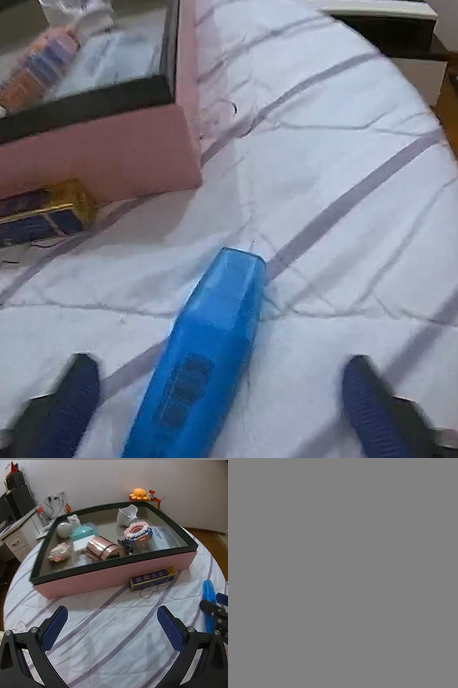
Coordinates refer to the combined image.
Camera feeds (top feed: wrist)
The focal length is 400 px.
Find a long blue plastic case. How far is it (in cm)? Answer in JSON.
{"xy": [190, 406], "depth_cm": 11.3}
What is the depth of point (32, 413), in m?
0.08
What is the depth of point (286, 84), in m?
0.20
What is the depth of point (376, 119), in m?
0.18
